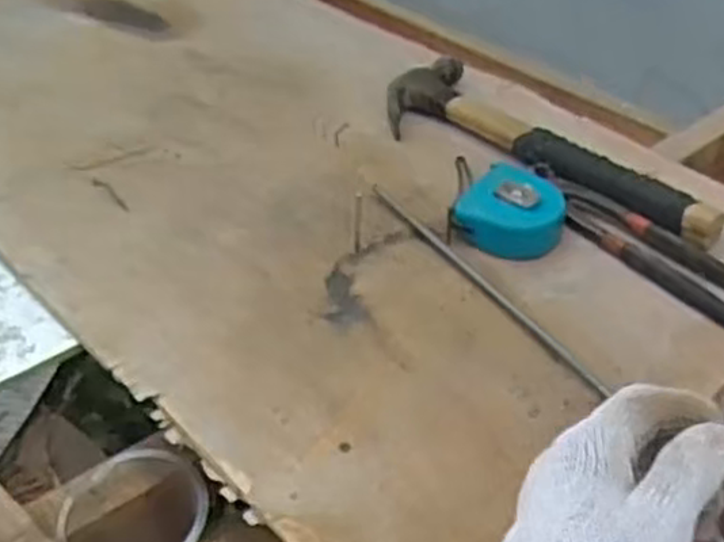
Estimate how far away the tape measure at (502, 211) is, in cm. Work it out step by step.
Edges: (450, 211), (566, 211)
Actual size ≈ 9.2 cm
Size in pixels = 566 − 450 = 116 px
Focal length ≈ 950 px
Distance = focal length × actual size / size in pixels = 950 × 9.2 / 116 = 75.3 cm
